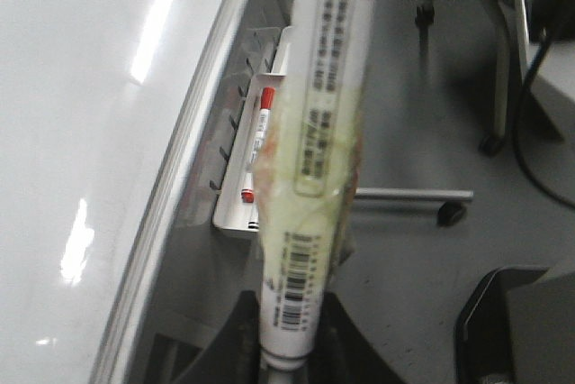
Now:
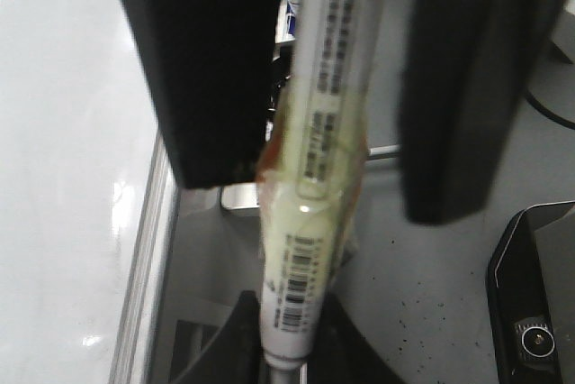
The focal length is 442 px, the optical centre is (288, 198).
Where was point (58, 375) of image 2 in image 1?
[34, 376]
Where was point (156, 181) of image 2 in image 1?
[160, 191]
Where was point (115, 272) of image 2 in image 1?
[107, 277]
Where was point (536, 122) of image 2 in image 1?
[516, 183]
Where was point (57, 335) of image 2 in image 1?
[39, 335]
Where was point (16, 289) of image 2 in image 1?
[5, 282]
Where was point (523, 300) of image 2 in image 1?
[489, 355]
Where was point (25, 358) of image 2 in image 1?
[4, 354]
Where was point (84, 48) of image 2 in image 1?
[107, 51]
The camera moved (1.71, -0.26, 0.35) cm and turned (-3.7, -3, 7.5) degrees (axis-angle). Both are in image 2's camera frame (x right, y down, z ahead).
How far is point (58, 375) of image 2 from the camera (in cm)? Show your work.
Match in image 1: (34, 376)
Lens distortion: small
Corrected for the turn = (34, 376) rotated by (3.7, 3, -7.5) degrees = (92, 368)
Shift in x = 92 − 58 = 34 px
Pixels from centre = 92 − 288 = -196 px
Depth = (focal length × move right − pixels from centre × move ahead) / shift = (442 × 1.71 − (-196) × 0.35) / 34 = (755.82 − (-68.6)) / 34 = 824.42 / 34 = 24.2 cm
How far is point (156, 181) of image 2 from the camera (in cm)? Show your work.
Match in image 1: (160, 191)
Lens distortion: small
Corrected for the turn = (160, 191) rotated by (3.7, 3, -7.5) degrees = (183, 178)
Shift in x = 183 − 156 = 27 px
Pixels from centre = 183 − 288 = -105 px
Depth = (focal length × move right − pixels from centre × move ahead) / shift = (442 × 1.71 − (-105) × 0.35) / 27 = (755.82 − (-36.75)) / 27 = 792.57 / 27 = 29.4 cm
